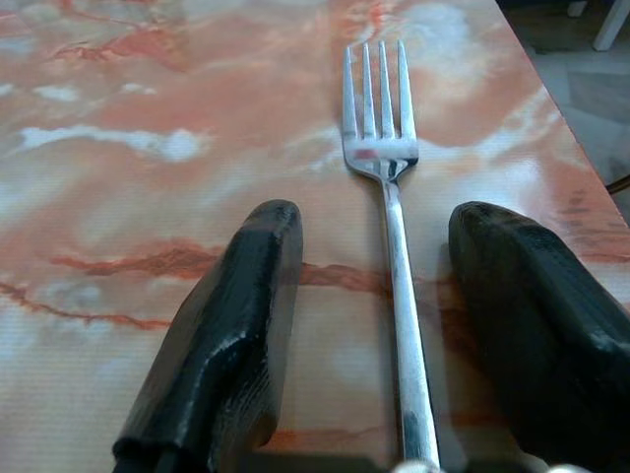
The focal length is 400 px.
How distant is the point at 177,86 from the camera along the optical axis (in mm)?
169

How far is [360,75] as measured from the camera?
0.159m

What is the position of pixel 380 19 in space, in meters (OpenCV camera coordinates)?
(0.035, -0.105, 0.193)

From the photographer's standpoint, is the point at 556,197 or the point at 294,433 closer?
the point at 294,433

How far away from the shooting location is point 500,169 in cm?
11.7

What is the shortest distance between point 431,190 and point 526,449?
67mm

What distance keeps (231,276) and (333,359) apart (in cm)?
3.1

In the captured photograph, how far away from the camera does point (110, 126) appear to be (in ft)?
0.502

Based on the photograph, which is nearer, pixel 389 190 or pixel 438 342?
pixel 438 342

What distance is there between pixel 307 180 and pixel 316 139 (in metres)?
0.021

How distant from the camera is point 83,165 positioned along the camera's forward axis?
13.8 cm

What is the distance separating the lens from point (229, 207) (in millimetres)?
118

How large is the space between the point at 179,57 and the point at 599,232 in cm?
18.2

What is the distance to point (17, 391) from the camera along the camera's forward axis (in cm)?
8.7

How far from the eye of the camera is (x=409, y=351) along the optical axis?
83 millimetres

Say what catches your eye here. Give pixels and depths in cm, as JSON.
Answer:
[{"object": "silver fork", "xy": [389, 198], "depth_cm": 11.1}]

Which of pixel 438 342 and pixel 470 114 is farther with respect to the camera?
pixel 470 114

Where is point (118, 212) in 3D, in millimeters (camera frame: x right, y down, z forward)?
(-59, -6, 121)
